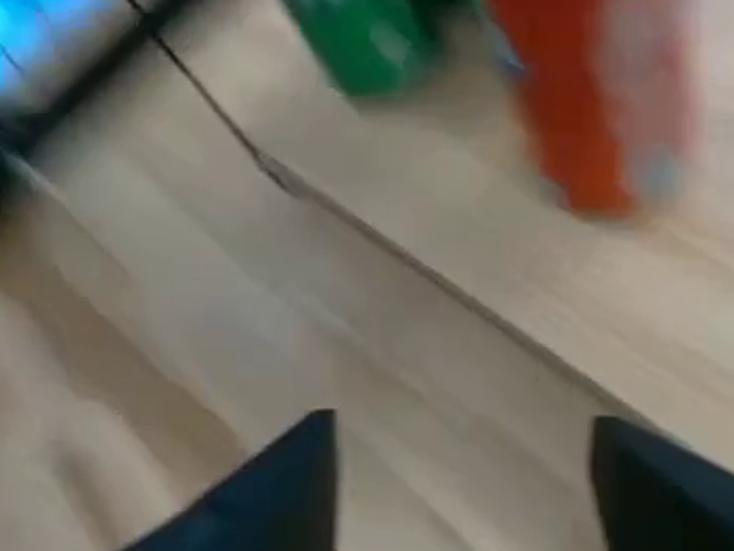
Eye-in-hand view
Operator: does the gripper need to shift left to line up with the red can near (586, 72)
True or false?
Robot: false
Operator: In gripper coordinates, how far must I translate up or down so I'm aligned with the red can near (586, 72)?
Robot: 5.5 cm up
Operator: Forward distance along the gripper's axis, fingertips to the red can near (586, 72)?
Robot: 12.4 cm
